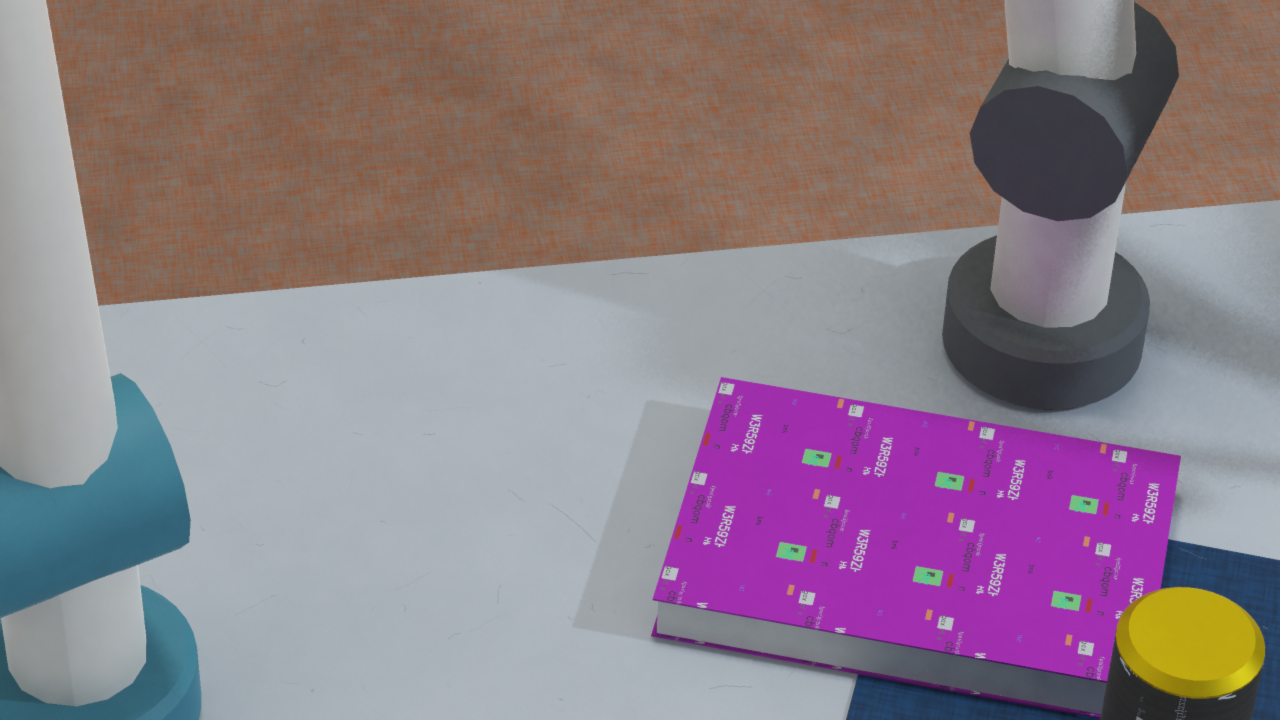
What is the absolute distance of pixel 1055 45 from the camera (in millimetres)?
1377

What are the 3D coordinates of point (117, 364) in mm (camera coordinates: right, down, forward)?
(-230, 2, 1495)

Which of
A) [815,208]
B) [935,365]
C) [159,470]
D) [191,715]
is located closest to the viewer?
[159,470]

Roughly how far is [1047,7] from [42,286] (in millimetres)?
432

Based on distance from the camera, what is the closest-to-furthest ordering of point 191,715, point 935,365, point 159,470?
point 159,470 → point 191,715 → point 935,365

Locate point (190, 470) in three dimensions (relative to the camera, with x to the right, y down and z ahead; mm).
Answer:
(-192, 47, 1447)

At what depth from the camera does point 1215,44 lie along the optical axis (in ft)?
9.195

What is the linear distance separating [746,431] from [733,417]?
0.010m

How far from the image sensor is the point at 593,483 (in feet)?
4.749

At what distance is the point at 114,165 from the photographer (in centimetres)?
265.3

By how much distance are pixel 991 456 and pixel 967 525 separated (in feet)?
0.142

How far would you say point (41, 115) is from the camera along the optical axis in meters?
1.149

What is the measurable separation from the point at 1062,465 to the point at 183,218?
130.2cm

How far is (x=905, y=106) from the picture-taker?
2732 millimetres

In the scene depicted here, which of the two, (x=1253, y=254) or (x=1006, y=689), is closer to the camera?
(x=1006, y=689)

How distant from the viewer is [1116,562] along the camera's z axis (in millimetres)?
1388

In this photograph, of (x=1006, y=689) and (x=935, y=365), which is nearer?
(x=1006, y=689)

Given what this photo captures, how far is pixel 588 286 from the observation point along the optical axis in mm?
1541

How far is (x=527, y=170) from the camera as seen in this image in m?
2.661

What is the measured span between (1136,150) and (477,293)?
0.315 m

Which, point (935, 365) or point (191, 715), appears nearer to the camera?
point (191, 715)

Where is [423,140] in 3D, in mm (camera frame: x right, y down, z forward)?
(-171, -174, 2685)

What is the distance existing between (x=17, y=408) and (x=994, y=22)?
1718 millimetres
